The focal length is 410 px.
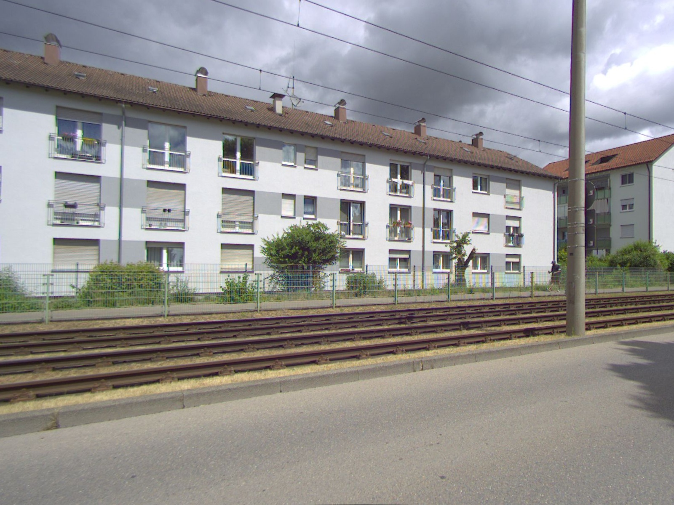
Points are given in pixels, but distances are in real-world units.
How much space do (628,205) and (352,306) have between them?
4309cm

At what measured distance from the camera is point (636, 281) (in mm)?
27231

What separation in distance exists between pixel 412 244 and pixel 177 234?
14019 mm

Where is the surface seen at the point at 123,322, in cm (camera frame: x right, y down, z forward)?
(-521, 164, 1051)

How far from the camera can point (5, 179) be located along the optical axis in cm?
1794

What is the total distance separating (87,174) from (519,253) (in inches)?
1103

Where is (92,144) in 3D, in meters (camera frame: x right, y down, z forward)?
(-11.08, -4.71, 19.64)

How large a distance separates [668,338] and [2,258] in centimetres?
2253

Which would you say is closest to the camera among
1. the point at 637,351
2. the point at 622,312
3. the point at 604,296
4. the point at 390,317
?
the point at 637,351

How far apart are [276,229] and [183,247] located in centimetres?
475

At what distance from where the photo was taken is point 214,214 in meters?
21.4

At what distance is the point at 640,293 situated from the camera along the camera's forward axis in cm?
1986

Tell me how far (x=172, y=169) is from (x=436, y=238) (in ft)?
54.0

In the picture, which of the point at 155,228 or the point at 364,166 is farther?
the point at 364,166

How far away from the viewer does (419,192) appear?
26.9 metres

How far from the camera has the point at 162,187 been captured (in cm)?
2062

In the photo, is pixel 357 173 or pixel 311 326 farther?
pixel 357 173

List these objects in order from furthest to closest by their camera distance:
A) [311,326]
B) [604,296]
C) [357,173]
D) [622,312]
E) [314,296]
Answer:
[357,173]
[604,296]
[314,296]
[622,312]
[311,326]

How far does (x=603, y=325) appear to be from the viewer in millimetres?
9412

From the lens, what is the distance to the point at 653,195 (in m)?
41.4

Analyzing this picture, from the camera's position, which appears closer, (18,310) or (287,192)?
(18,310)

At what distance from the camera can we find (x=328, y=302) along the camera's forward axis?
1375cm

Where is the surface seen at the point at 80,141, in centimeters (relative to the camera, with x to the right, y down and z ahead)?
(-1148, -481, 1949)
